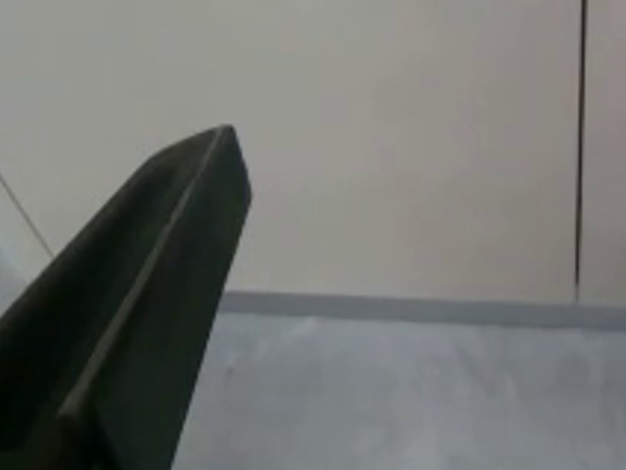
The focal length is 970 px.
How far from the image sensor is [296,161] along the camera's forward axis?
616 millimetres

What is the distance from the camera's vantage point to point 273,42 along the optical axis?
1.779 feet

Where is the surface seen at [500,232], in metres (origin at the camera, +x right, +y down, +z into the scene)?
(0.126, -0.003, 0.638)

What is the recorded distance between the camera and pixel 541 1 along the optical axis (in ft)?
1.582

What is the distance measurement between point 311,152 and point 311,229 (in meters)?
0.077

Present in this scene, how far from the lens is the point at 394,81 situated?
547 mm

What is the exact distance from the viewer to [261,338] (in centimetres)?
84.3

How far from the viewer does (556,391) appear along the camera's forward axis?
763 millimetres

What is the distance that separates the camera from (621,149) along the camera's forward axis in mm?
556

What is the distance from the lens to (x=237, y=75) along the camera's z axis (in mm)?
566

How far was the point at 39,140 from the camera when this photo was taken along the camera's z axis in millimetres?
644

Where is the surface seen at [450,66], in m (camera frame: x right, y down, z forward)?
(0.076, -0.094, 0.531)

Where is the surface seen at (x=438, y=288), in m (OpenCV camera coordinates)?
(0.092, 0.037, 0.699)

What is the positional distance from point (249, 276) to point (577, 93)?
0.297m
